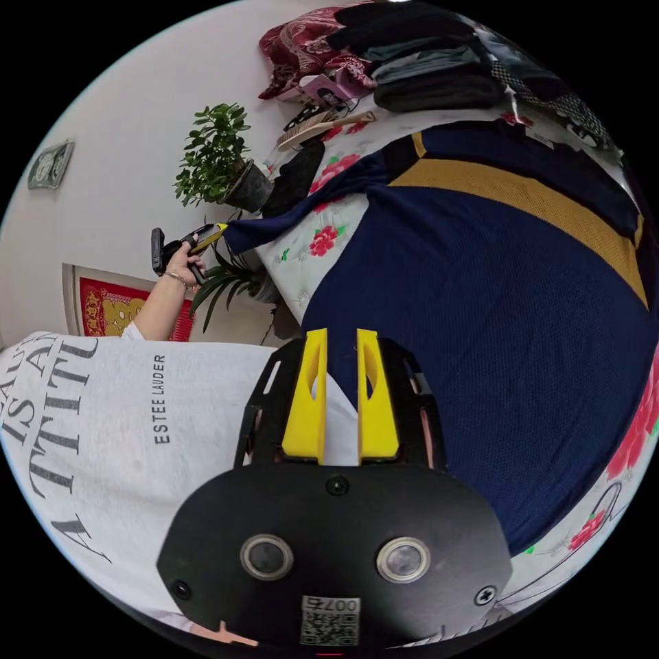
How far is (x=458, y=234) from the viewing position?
0.20 meters

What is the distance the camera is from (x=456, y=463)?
168mm

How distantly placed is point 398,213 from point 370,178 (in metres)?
0.14

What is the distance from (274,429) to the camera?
2.57 inches

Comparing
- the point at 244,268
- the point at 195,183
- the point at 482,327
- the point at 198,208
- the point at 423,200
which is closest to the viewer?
the point at 482,327

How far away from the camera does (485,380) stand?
16.7 centimetres

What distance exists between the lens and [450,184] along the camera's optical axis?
207mm

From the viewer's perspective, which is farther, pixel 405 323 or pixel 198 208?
pixel 198 208

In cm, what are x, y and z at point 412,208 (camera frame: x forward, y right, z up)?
(24.6, 13.3, 19.8)

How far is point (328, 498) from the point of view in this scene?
41 millimetres

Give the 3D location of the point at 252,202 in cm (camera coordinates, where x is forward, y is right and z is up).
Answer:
(61.4, -28.8, 51.3)

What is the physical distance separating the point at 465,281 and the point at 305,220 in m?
0.42

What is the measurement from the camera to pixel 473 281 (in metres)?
0.19

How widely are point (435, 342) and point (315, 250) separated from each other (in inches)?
12.18

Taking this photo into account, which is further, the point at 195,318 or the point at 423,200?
the point at 195,318

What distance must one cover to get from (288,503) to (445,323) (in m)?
0.23

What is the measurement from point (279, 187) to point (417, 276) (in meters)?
0.64

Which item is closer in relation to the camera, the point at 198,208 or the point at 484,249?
the point at 484,249

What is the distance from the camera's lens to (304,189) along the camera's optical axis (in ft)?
1.54

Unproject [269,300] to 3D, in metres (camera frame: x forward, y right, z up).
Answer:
(1.223, -0.379, 0.231)

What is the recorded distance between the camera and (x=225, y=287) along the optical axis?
1091mm

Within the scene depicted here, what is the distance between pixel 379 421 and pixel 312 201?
0.52m

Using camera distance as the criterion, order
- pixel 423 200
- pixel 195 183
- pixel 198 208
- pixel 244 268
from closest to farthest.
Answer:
pixel 423 200 → pixel 195 183 → pixel 198 208 → pixel 244 268
